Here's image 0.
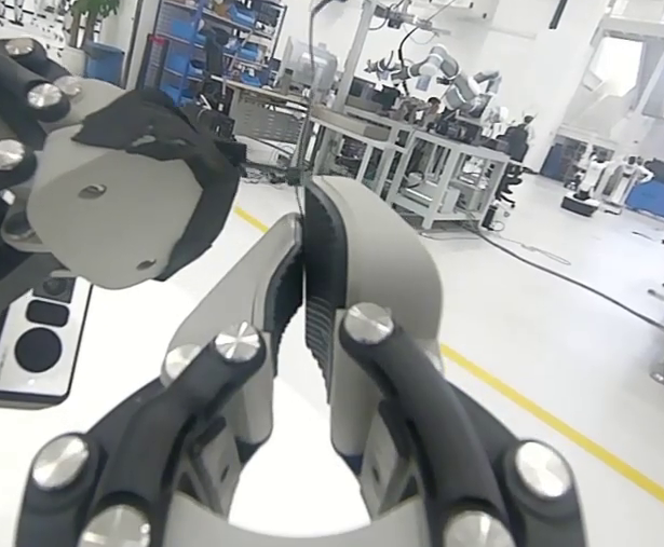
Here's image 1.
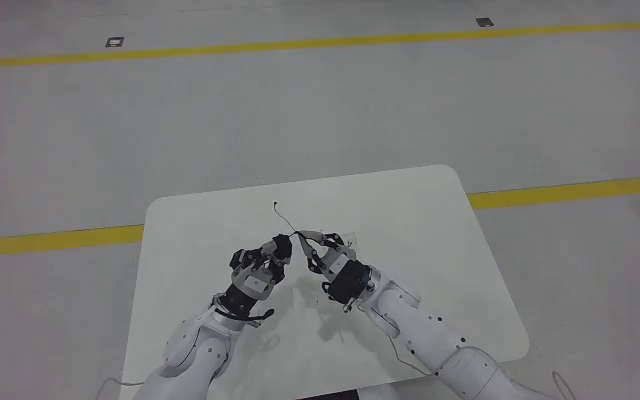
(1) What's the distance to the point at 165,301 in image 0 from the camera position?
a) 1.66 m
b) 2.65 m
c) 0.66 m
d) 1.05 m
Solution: c)
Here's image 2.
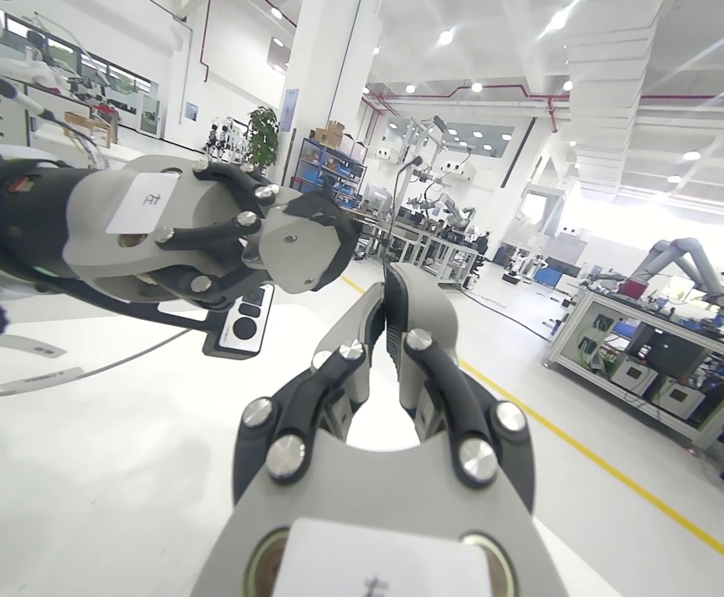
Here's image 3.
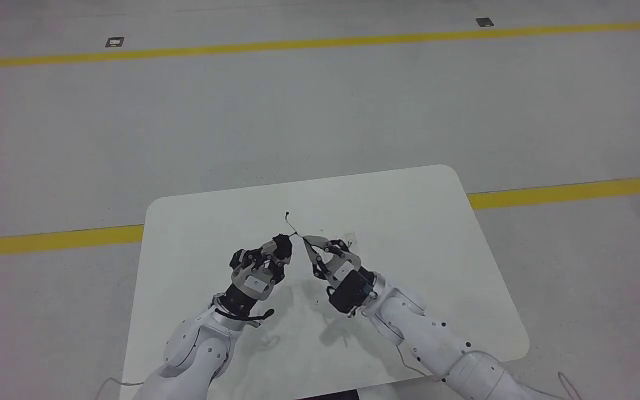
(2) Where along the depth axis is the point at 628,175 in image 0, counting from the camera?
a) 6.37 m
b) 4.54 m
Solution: a)
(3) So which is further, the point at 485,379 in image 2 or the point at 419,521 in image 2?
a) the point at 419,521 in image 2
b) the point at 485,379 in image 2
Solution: b)
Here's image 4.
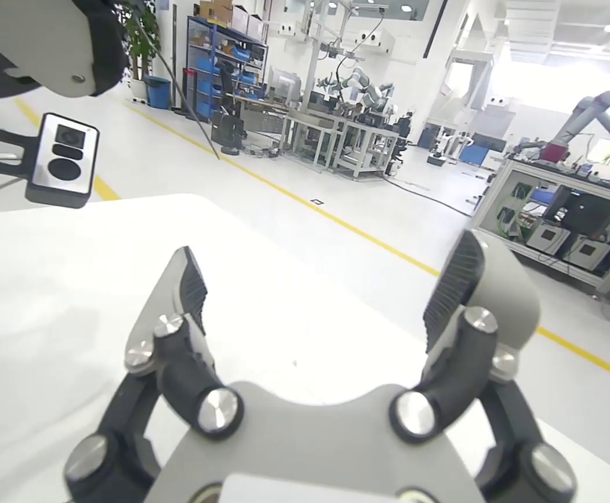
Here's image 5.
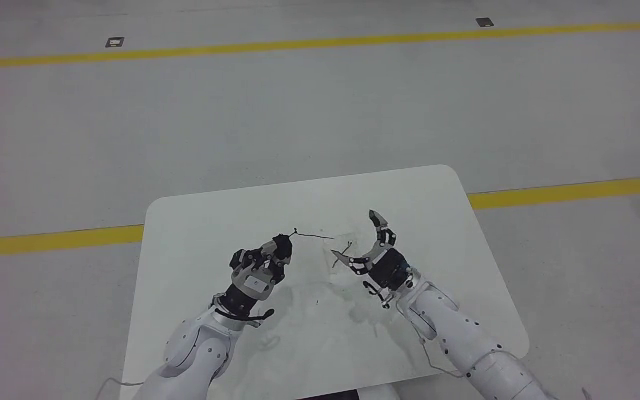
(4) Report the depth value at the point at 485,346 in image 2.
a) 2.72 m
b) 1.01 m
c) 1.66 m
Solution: a)
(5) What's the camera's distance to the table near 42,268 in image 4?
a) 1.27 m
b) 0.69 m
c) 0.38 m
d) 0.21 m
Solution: c)
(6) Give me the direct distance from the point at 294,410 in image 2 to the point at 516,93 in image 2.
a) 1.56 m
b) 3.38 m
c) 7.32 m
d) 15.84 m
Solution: c)
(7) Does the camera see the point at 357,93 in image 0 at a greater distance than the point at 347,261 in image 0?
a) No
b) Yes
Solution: b)
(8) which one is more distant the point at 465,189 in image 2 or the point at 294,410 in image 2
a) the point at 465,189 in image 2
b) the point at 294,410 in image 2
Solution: a)
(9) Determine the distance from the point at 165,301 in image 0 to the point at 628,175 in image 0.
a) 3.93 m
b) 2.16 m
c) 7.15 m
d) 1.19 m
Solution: c)
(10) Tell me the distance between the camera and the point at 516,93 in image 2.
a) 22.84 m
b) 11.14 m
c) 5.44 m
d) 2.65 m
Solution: c)
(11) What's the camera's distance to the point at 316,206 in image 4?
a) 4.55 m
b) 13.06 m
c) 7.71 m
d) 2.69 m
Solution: d)
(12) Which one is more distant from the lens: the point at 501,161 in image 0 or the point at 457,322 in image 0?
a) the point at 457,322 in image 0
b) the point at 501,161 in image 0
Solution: b)
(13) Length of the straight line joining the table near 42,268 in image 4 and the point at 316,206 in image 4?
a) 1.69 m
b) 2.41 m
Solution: b)
